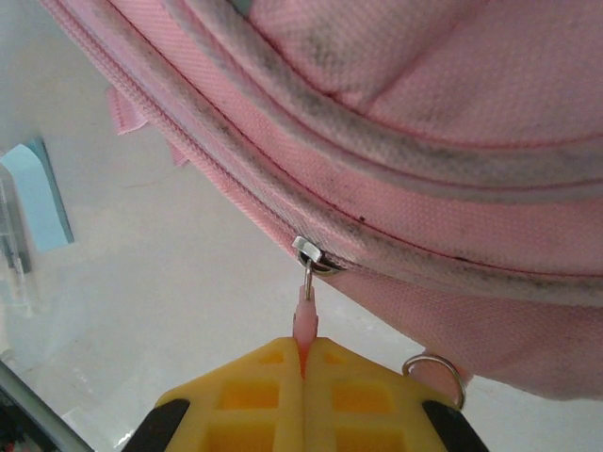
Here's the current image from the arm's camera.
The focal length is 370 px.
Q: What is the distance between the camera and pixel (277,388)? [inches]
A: 2.7
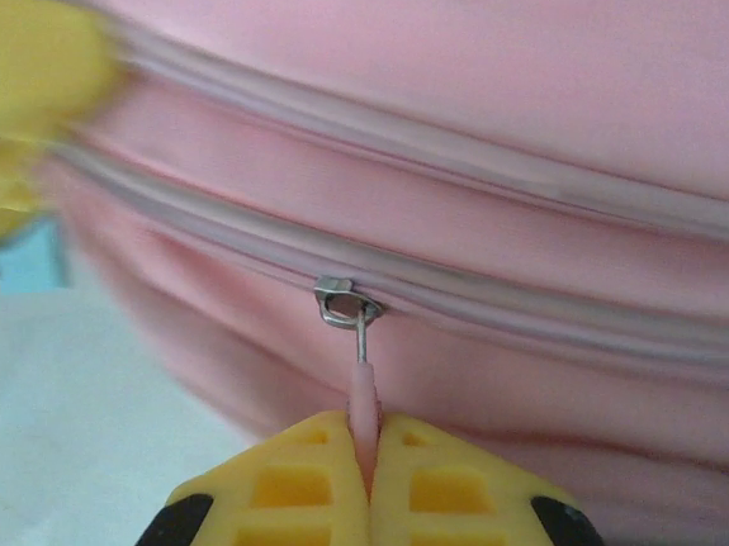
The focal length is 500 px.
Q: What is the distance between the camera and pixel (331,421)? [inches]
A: 3.4
